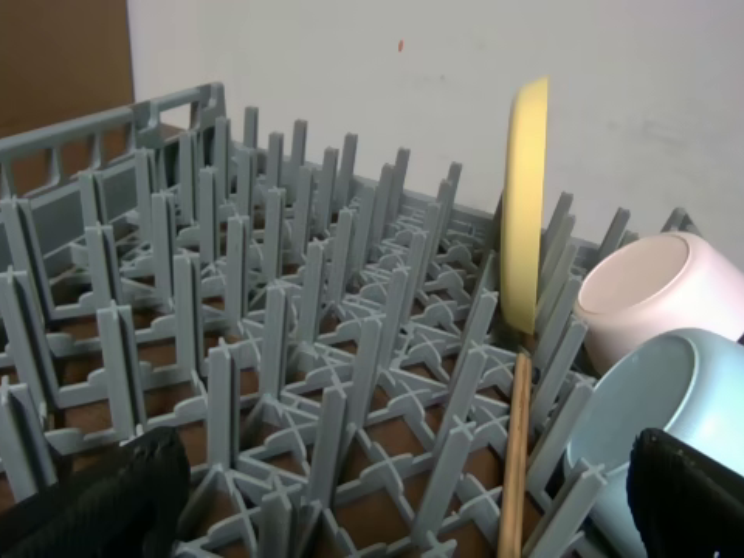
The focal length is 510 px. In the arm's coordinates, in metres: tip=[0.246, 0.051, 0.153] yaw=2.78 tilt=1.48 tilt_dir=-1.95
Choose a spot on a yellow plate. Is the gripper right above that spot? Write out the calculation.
Yellow plate: pixel (527, 126)
Going straight down, the gripper lands: below the picture
Offset right in the picture ≈ 0.070 m
Offset up in the picture ≈ 0.230 m
Picture right, in the arm's axes = (cos(yaw), sin(yaw)) = (cos(2.78), sin(2.78)) = (-0.935, 0.354)
Picture up, in the arm's axes = (-sin(yaw), cos(yaw)) = (-0.354, -0.935)
Move = offset right × picture right + offset up × picture up = 0.070 × (-0.935, 0.354) + 0.230 × (-0.354, -0.935) = (-0.147, -0.190) m
New position = tip + move = (0.246, 0.051) + (-0.147, -0.190) = (0.099, -0.139) m
Distance to move = √((-0.147)² + (-0.190)²) = 0.240 m
Lined up (within 0.02 m)? 0.240 ≥ 0.02, so no
